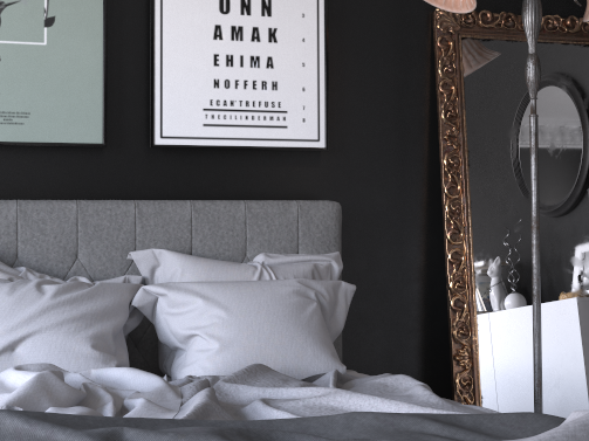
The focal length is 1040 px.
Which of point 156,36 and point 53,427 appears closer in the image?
point 53,427

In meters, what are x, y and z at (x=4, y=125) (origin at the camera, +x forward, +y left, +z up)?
(4.10, 1.15, 0.38)

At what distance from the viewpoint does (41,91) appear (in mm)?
4146

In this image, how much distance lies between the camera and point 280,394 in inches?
119

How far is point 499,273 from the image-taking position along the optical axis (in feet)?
15.5

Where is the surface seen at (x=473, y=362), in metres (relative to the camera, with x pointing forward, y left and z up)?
(4.61, -0.79, -0.62)

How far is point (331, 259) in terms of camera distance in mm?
4373

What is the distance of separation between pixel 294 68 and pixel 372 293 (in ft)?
3.48

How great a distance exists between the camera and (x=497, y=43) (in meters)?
4.83

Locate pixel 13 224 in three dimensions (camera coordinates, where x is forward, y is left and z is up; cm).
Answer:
(400, 109, -1)

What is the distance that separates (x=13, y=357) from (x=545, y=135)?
268cm

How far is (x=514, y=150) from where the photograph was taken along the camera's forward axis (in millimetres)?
4805

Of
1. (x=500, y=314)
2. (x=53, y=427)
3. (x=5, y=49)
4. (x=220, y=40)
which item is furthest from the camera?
(x=500, y=314)

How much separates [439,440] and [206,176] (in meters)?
2.25

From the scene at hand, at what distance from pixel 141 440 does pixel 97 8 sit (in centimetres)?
248

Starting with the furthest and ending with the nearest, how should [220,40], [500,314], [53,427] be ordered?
[500,314]
[220,40]
[53,427]

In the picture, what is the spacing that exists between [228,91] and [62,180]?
790 millimetres

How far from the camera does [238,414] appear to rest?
288 centimetres

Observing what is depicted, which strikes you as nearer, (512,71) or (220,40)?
(220,40)

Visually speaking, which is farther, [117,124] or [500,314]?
[500,314]

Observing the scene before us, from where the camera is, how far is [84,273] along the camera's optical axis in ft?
13.4

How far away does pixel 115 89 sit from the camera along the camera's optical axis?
429 cm

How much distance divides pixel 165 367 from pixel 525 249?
1785mm
